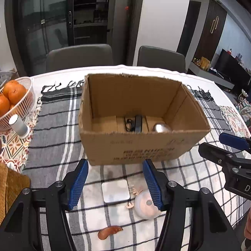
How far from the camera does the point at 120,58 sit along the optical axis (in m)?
1.512

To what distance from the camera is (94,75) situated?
22.4cm

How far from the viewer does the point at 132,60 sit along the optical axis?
4.474 feet

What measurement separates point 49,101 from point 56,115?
0.275 ft

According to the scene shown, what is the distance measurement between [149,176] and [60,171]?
0.775 ft

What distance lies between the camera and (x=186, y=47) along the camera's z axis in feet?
7.289

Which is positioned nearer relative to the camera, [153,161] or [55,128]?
[153,161]

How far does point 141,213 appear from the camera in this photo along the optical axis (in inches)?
7.48

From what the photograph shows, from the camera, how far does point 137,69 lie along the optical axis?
0.581 meters

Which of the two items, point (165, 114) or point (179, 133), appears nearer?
point (179, 133)

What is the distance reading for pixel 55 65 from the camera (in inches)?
19.67

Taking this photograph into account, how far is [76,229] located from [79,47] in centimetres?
72.9

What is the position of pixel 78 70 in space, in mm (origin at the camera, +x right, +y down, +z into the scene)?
(-229, -280, 518)

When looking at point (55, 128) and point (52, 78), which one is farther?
point (52, 78)

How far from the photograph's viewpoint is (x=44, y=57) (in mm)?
1084

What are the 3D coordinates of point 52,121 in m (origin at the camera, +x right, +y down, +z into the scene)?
(-0.223, -0.014, 0.316)

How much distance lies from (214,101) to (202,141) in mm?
356
